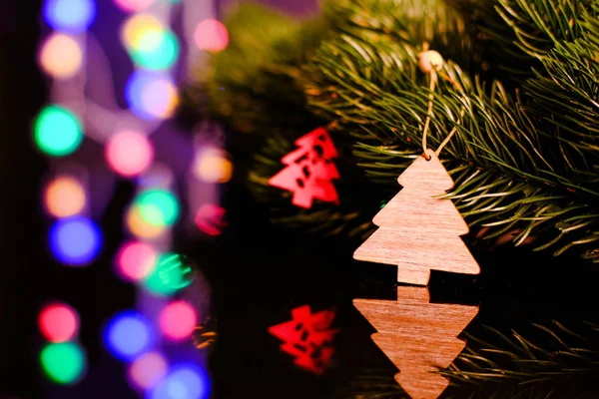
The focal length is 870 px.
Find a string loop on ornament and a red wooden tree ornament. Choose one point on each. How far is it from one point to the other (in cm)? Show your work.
String loop on ornament: at (429, 112), depth ≈ 44.9 cm
Red wooden tree ornament: at (309, 170), depth ≈ 52.4 cm
Gap in the image plane ≈ 6.7 cm
Depth gap = 52.4 - 44.9 = 7.5 cm
Straight-line distance = √(gap in the image plane² + depth gap²) = √(6.7² + 7.5²) = 10.1 cm
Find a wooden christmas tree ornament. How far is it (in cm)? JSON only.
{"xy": [420, 226], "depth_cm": 45.4}
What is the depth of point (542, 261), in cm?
50.1
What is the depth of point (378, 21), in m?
0.526
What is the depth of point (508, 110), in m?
0.448
